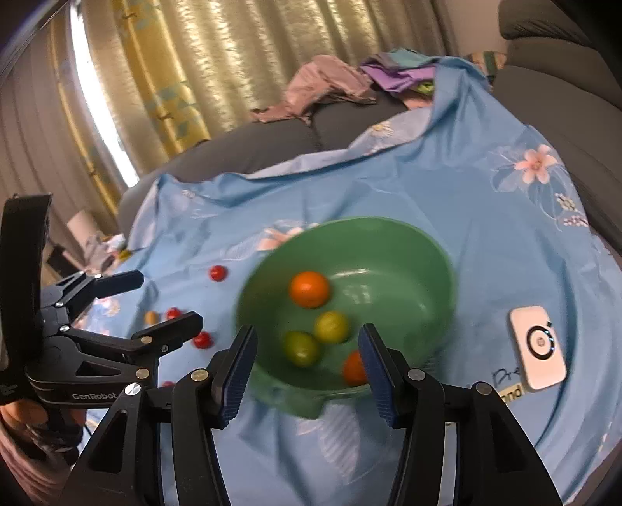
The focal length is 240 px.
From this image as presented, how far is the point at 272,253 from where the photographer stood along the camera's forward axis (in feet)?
0.90

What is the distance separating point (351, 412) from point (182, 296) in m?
0.36

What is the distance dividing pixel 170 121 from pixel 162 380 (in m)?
1.07

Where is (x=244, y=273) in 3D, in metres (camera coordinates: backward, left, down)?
(-0.386, 0.108, 0.010)

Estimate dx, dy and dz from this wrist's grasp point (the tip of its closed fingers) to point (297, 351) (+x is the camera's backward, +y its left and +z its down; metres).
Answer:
(-0.094, 0.013, 0.046)

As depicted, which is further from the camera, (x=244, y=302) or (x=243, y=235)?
(x=243, y=235)

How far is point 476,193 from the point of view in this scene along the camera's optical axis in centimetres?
37.5

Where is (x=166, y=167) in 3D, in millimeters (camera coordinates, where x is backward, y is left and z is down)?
(-640, 474, -330)

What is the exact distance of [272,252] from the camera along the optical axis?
10.76 inches

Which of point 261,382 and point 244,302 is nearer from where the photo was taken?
point 261,382

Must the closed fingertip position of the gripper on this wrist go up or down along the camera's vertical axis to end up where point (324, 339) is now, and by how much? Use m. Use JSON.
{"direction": "down", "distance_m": 0.036}

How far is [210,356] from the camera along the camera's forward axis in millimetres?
281

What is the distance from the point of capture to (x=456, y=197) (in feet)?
1.26

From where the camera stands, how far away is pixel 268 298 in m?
0.27

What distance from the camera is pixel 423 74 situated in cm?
40.7

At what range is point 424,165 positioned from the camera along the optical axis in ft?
1.58

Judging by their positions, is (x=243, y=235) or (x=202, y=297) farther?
(x=243, y=235)

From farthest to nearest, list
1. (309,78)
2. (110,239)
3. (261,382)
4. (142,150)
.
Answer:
(142,150), (110,239), (309,78), (261,382)

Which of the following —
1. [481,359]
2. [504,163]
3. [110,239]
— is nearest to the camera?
[481,359]

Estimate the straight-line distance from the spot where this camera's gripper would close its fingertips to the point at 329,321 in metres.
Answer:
0.11

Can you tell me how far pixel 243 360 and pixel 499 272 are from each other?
0.32 metres

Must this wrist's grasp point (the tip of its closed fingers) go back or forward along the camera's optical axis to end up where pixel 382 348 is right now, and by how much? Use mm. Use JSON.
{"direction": "back", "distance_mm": 36}

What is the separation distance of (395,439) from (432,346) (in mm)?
93

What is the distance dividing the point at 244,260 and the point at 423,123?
1.718ft

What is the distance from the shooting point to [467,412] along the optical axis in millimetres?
59

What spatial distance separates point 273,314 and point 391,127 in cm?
51.5

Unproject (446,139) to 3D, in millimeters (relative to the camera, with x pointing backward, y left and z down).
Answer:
(-471, -346, -321)
